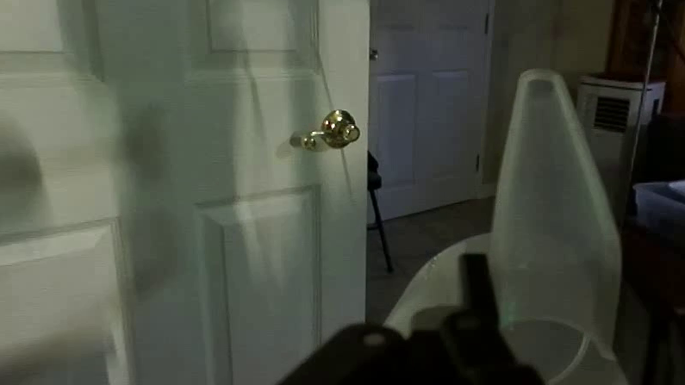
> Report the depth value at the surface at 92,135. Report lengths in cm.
~93.1 centimeters
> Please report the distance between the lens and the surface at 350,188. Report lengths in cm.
~125.2 centimeters
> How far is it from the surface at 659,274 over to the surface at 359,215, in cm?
~150.0 centimeters
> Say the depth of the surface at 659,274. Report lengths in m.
~2.219 meters
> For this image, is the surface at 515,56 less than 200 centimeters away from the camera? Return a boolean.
false
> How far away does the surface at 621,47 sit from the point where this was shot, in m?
~4.037 meters
